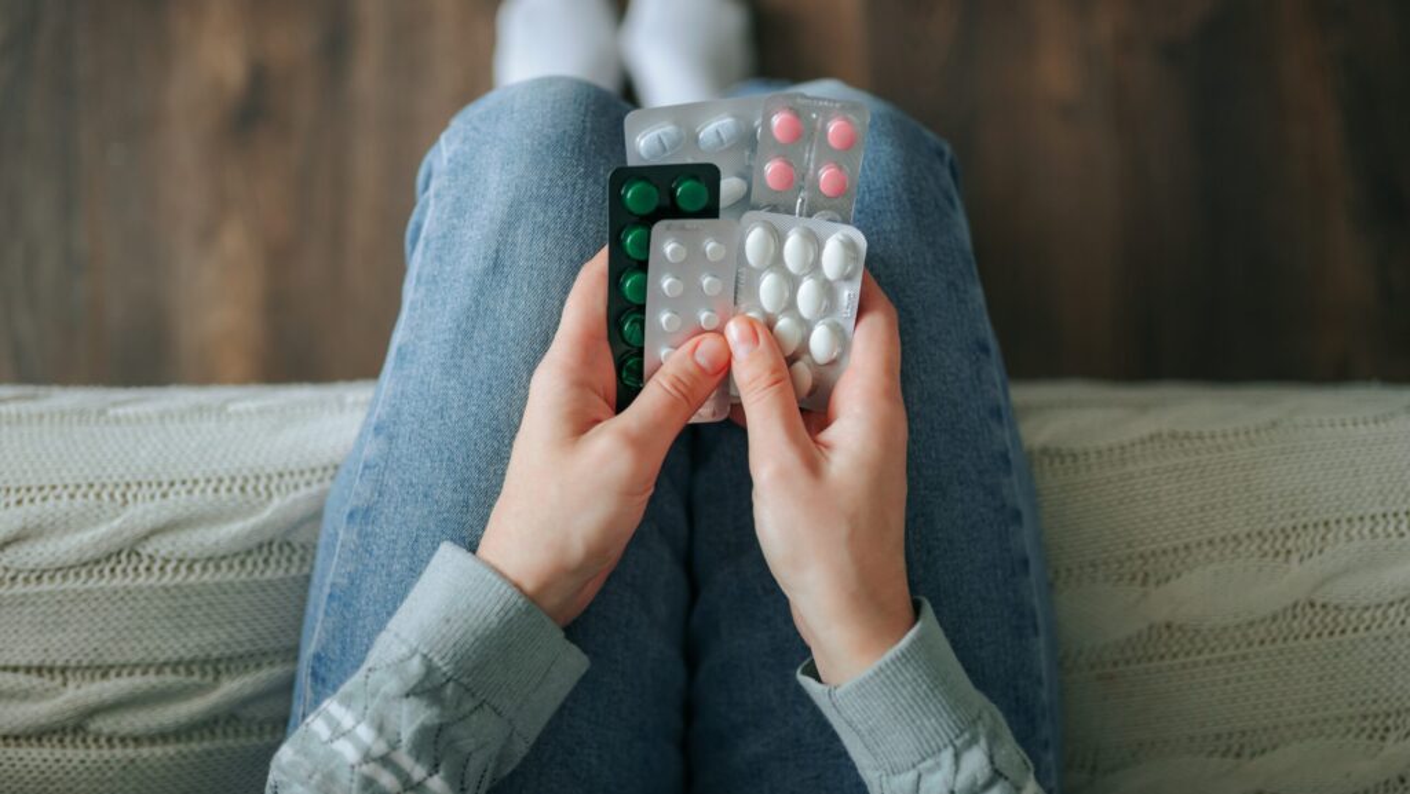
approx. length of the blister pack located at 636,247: 100 mm.
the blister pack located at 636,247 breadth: 44 mm.
